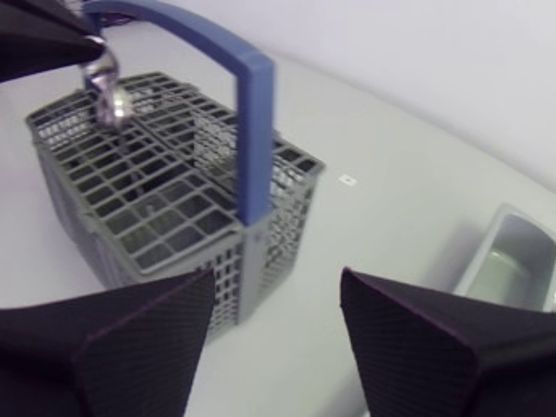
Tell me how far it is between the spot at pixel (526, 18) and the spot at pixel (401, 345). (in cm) 57.5
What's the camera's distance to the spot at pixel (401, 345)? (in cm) 7.9
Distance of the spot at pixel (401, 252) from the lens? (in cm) 36.2
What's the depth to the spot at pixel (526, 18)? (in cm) 40.9
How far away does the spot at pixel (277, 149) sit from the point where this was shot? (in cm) 25.5
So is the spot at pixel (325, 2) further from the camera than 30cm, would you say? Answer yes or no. Yes
